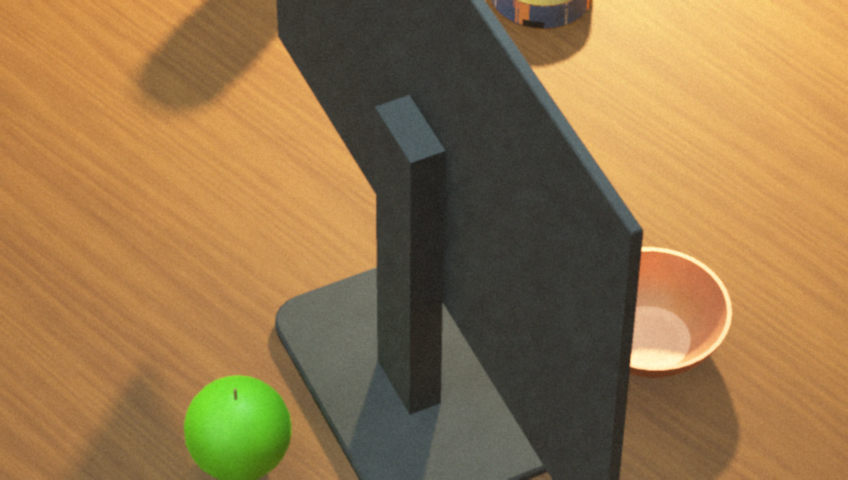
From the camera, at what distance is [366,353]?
2.12 metres

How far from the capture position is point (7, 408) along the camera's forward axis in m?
2.10

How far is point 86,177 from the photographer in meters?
2.25

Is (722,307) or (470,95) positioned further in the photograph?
(722,307)

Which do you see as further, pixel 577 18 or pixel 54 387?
pixel 577 18

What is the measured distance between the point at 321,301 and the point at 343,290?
0.02m

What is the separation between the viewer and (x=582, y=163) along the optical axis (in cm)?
166.7

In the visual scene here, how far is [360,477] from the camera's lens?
205.4 cm

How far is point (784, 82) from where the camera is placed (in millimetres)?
2319

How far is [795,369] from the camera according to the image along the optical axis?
6.988ft

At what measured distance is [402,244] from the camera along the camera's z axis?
77.24 inches

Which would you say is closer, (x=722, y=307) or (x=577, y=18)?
(x=722, y=307)

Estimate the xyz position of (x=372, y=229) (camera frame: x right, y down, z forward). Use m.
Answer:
(-0.039, -0.008, 2.216)

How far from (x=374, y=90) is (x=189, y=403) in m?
0.28

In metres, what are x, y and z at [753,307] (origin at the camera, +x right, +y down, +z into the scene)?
(0.246, 0.050, 2.168)

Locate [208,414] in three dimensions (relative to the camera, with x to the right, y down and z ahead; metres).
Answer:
(-0.150, 0.121, 2.019)

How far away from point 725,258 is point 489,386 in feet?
0.73

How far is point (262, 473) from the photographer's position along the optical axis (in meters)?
2.03

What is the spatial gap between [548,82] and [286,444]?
434mm

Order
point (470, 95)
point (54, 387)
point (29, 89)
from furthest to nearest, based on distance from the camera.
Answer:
point (29, 89), point (54, 387), point (470, 95)

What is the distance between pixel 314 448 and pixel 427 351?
11.4 centimetres

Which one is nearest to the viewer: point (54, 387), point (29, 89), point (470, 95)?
point (470, 95)

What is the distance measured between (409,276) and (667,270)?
0.872ft
